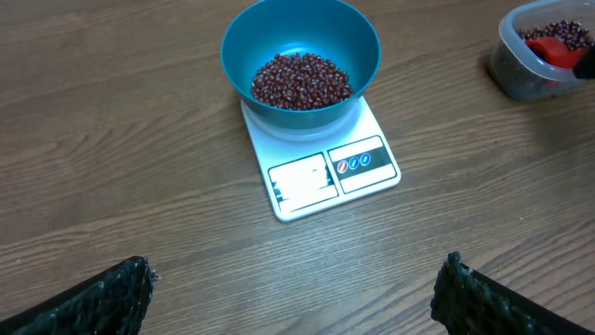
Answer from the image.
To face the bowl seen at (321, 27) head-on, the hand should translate 2.8cm right and 6.4cm up.
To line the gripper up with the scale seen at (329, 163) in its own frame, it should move 3.6cm right and 7.7cm down.
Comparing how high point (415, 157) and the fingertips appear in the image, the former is higher.
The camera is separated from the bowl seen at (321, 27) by 37.3cm.
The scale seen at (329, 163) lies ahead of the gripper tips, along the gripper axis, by 24.6cm.
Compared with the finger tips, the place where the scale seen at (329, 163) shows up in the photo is higher.
